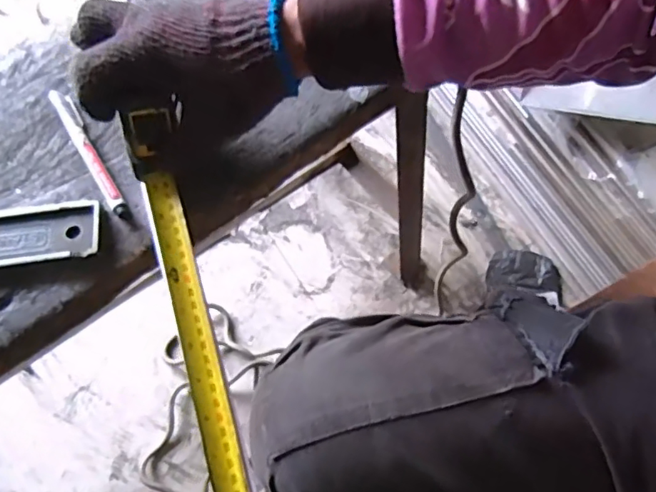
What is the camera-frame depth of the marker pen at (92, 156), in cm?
42.9
